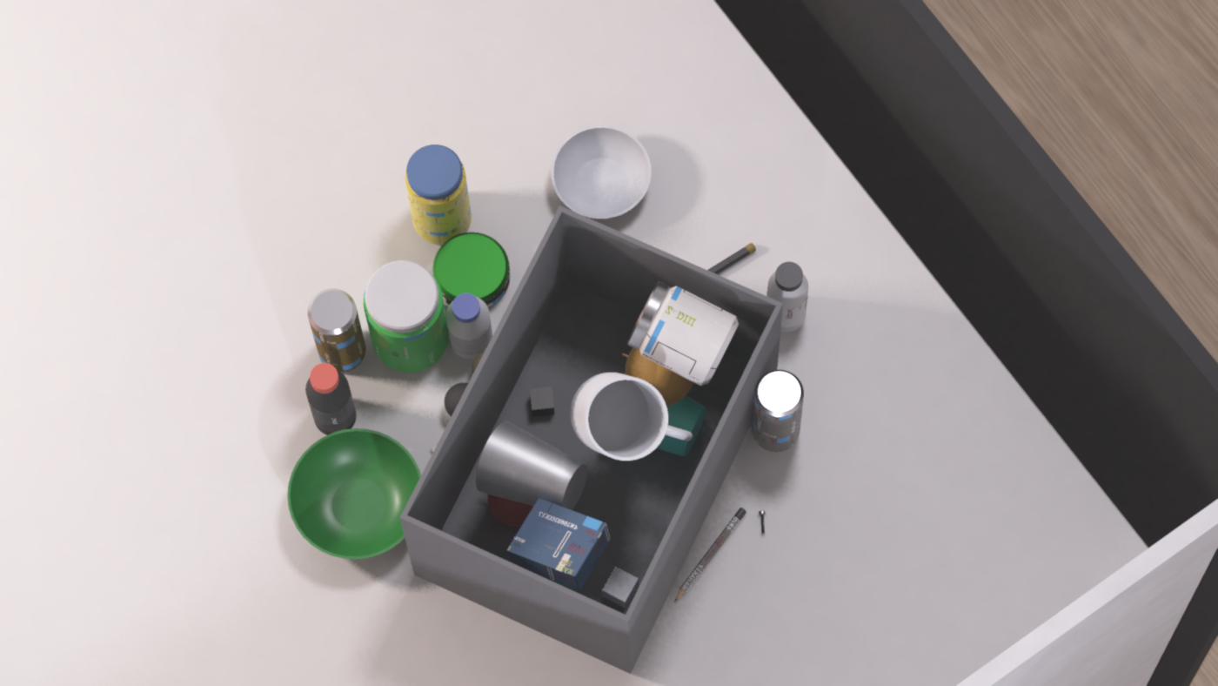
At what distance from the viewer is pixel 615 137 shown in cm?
409.5

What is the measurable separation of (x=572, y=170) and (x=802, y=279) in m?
0.323

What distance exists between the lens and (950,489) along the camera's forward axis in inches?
156.66

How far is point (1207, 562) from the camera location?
382.3 centimetres

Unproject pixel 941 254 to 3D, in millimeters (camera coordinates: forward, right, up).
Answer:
(4364, 399, 106)

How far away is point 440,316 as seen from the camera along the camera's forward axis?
3.937 m

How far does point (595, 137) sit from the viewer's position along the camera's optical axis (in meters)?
4.099

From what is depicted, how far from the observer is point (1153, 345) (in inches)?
152.49

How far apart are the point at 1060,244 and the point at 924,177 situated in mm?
330

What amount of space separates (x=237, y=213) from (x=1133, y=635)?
109.9 centimetres

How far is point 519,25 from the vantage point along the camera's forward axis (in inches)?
164.11

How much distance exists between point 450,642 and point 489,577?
15.2cm

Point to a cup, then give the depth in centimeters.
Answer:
(528, 469), 383.9 centimeters

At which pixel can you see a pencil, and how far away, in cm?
(732, 258), 406.1 cm

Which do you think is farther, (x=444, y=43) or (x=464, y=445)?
(x=444, y=43)

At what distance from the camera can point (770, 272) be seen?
13.338 feet

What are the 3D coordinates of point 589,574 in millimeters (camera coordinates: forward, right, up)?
(3814, -20, -242)
